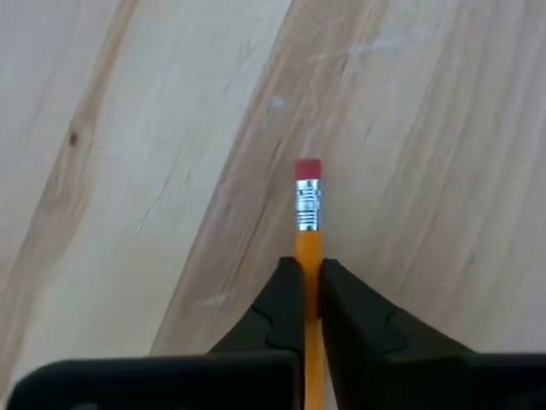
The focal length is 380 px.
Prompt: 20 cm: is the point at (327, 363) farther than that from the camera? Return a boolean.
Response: False

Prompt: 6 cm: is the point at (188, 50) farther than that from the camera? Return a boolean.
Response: True

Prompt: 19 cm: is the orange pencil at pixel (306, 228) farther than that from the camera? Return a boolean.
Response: False

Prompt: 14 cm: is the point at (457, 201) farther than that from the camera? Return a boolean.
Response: False

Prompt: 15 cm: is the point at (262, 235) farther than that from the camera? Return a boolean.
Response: False

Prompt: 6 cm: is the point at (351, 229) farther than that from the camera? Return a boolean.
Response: True

